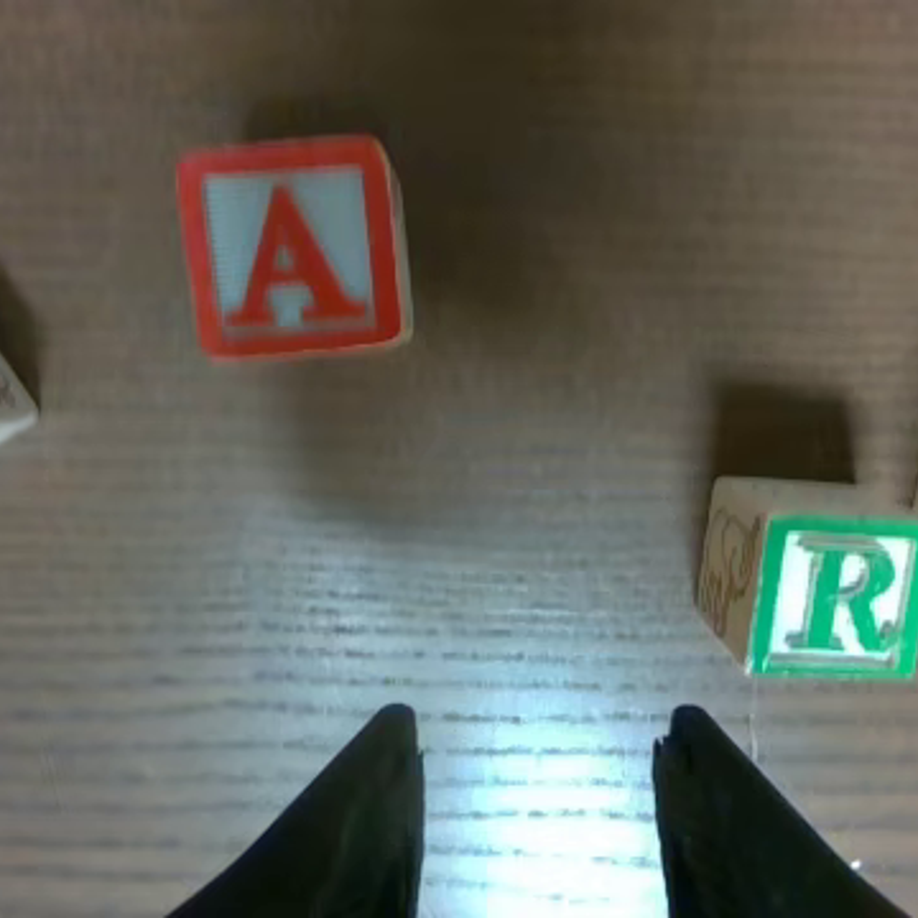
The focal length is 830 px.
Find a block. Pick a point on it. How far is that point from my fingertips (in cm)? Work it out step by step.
Where the fingertips would meet: at (525, 754), depth ≈ 9.5 cm
Block: at (291, 202), depth ≈ 11.8 cm
Forward = object depth − fingertip depth = 11.8 − 9.5 = 2.3 cm
Right of the fingertips ≈ -3.4 cm
Down from the fingertips ≈ -7.1 cm
Straight-line distance = √(forward² + right² + down²) = √(2.3² + (-3.4)² + (-7.1)²) = 8.2 cm
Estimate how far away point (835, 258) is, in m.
0.158
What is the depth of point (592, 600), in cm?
16.5
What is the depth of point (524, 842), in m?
0.172
